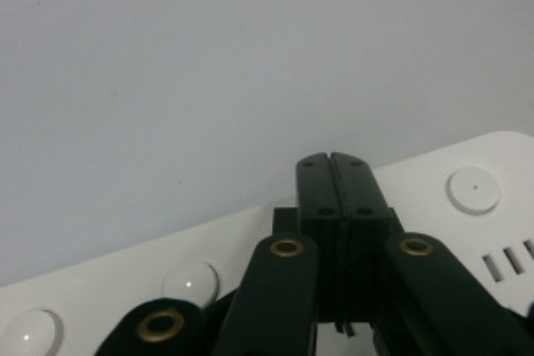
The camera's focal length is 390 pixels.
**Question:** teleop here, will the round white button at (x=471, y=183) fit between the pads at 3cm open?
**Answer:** Yes.

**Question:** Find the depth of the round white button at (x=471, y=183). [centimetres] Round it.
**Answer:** 11cm.

